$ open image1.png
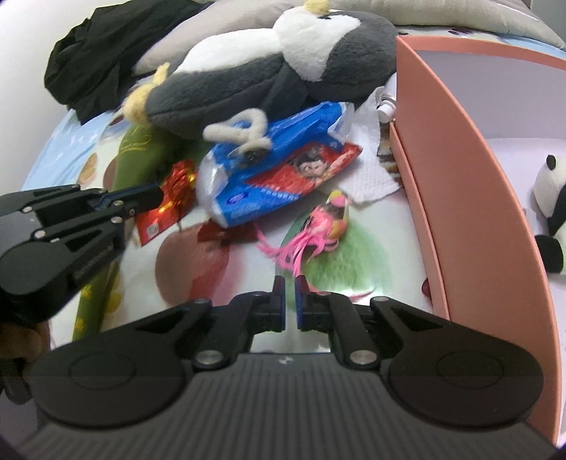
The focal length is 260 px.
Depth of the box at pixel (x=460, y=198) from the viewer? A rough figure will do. 11 cm
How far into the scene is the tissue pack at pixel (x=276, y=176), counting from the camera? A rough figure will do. 22 cm
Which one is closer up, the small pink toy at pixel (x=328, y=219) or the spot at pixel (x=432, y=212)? The spot at pixel (x=432, y=212)
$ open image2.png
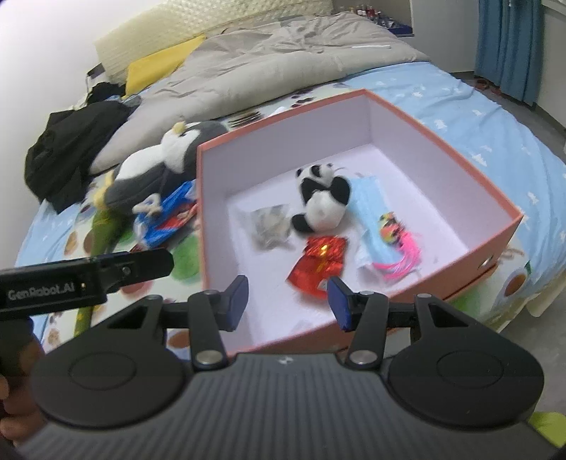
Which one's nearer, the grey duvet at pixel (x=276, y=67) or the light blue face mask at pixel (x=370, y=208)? The light blue face mask
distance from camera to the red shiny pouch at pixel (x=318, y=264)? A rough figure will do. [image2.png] 33 cm
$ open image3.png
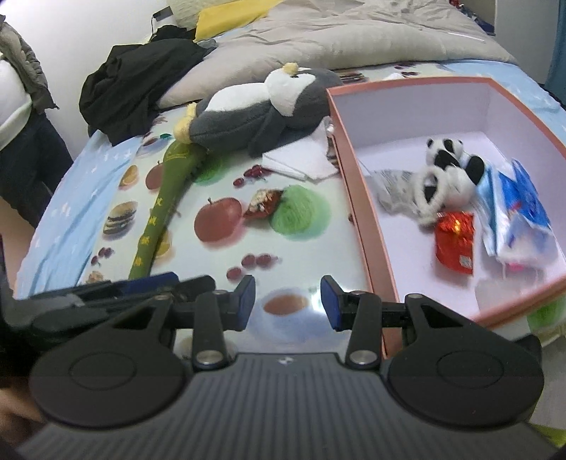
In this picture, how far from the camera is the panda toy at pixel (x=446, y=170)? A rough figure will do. 30 cm
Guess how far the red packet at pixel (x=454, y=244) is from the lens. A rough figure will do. 27 cm
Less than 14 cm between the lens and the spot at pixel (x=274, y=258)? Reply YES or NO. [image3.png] NO
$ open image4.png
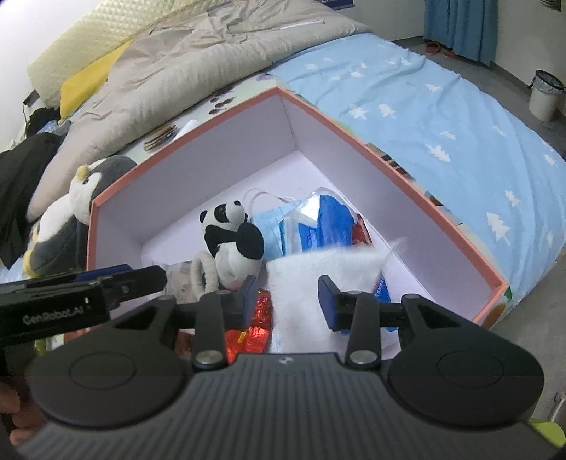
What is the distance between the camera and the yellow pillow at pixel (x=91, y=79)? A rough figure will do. 114 cm
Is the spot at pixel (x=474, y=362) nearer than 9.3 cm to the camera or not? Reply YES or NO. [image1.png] YES
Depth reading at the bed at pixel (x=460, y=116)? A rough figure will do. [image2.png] 49 cm
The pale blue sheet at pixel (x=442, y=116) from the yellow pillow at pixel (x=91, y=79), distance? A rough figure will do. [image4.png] 184 cm
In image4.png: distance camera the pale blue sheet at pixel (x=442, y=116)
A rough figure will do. 38 cm
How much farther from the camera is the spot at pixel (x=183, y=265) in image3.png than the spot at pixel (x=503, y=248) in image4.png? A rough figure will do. 13 cm
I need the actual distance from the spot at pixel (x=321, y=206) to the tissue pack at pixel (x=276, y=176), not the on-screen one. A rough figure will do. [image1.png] 5 cm
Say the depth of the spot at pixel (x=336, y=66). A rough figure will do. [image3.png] 60 cm
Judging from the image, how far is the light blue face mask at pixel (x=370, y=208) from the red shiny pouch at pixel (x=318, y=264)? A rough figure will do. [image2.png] 12 cm
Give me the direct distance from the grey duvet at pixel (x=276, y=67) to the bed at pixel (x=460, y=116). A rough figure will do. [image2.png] 51 cm
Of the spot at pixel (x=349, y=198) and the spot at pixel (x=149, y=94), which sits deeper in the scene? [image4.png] The spot at pixel (x=149, y=94)
